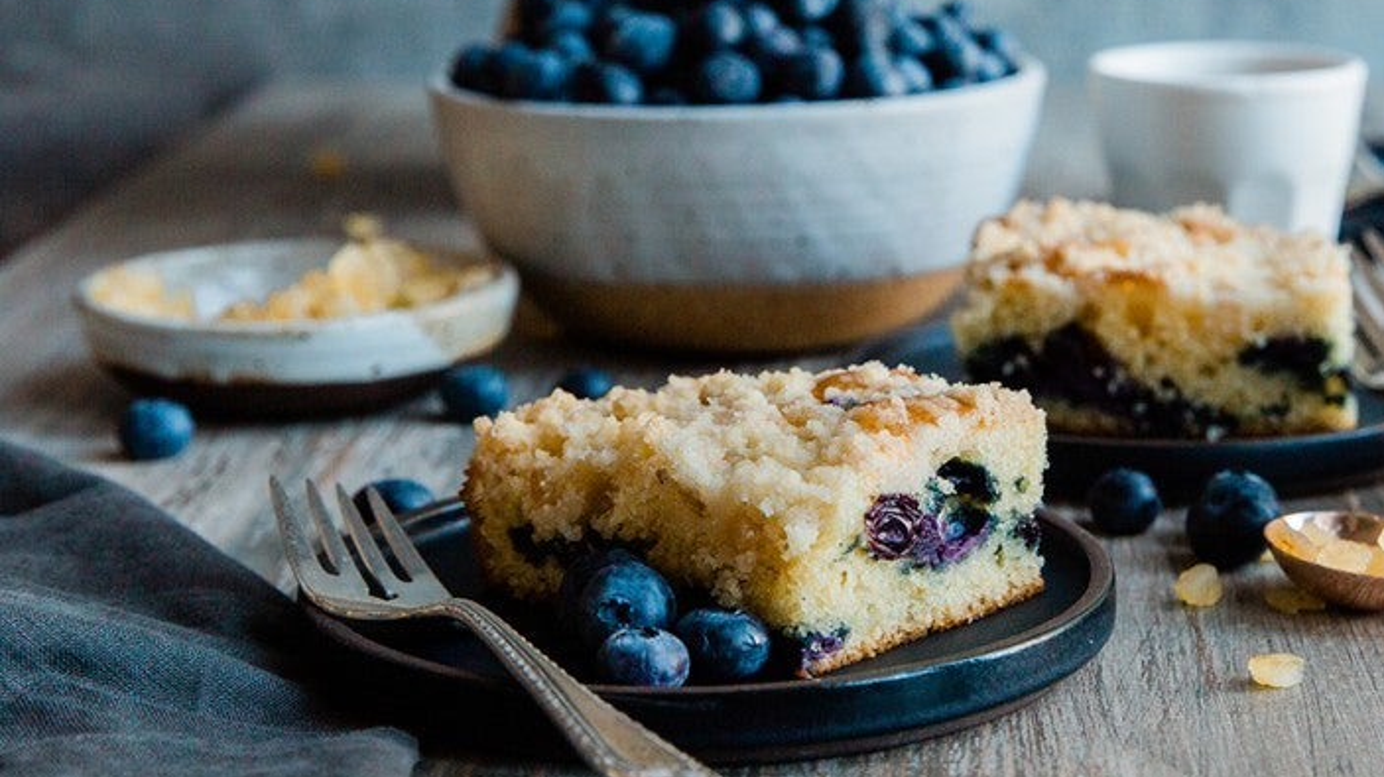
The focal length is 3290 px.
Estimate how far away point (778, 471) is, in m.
0.559
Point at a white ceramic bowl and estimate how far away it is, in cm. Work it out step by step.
Position in the image: (737, 209)
Opposite edges: (465, 209), (1014, 197)
Span in the image = √((1014 − 465)² + (209 − 197)²) = 549 px
Physical span ≈ 12.8 cm
Distance = focal length × physical span ÷ span in the image = 3290 × 12.8 ÷ 549 = 76.7 cm
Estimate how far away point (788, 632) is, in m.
0.553
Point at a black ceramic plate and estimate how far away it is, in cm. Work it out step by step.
Position in the image: (792, 703)
Opposite edges: (319, 626), (1087, 661)
Span in the image = √((1087 − 319)² + (661 − 626)²) = 769 px
Physical span ≈ 12.8 cm
Distance = focal length × physical span ÷ span in the image = 3290 × 12.8 ÷ 769 = 54.8 cm
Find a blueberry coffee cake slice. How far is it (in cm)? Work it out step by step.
Position in the image: (776, 496)
Opposite edges: (465, 484), (1036, 512)
Span in the image = √((1036 − 465)² + (512 − 484)²) = 572 px
Physical span ≈ 10.0 cm
Distance = focal length × physical span ÷ span in the image = 3290 × 10.0 ÷ 572 = 57.5 cm
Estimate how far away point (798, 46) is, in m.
0.769
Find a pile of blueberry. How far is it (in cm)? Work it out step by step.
Position in the image: (731, 32)
Opposite edges: (455, 56), (1006, 32)
Span in the image = √((1006 − 455)² + (56 − 32)²) = 552 px
Physical span ≈ 13.0 cm
Distance = focal length × physical span ÷ span in the image = 3290 × 13.0 ÷ 552 = 77.5 cm
